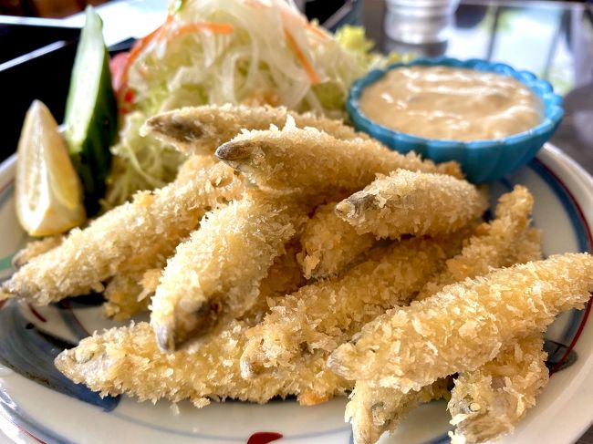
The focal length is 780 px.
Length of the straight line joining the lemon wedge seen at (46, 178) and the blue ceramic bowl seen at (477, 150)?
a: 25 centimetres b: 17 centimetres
b
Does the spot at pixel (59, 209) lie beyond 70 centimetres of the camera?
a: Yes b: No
b
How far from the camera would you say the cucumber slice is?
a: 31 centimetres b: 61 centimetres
a
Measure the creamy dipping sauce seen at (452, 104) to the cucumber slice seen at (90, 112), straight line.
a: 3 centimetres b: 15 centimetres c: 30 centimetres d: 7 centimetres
b
